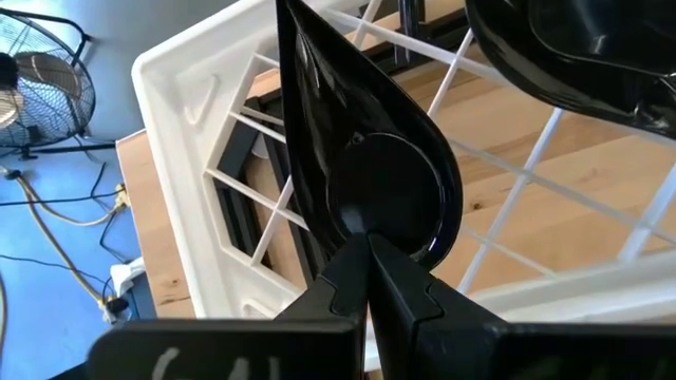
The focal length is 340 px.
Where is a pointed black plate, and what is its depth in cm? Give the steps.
Pixel: (376, 174)
Edge pixels: (287, 143), (433, 123)
Size in the image = √((433 − 287)² + (143 − 123)²) = 147 px
True size ≈ 4.7 cm
Depth = focal length × true size / size in the image = 340 × 4.7 / 147 = 10.9 cm
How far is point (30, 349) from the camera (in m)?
1.51
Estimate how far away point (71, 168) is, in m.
1.46
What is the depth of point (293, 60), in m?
0.11
